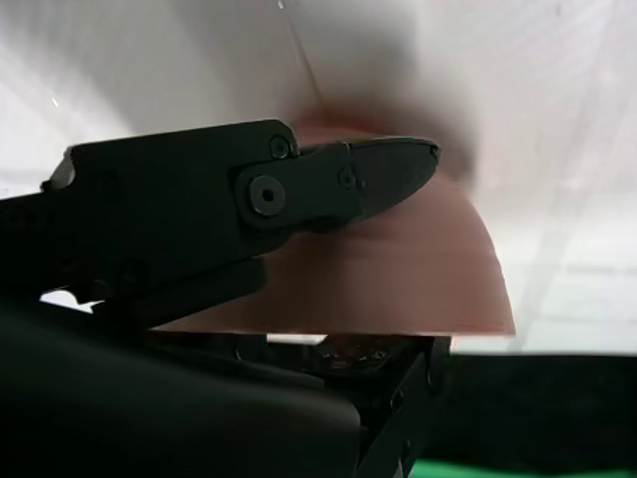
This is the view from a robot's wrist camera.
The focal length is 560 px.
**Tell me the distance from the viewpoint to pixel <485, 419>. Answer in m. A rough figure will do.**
around 0.77 meters

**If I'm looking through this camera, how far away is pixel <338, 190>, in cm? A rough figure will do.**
around 10 centimeters

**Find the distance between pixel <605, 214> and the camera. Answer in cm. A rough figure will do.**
around 23 centimeters

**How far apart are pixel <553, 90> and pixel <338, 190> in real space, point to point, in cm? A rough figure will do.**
around 9 centimeters

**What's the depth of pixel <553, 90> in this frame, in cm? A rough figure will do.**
around 16 centimeters

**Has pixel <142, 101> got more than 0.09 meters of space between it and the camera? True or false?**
true

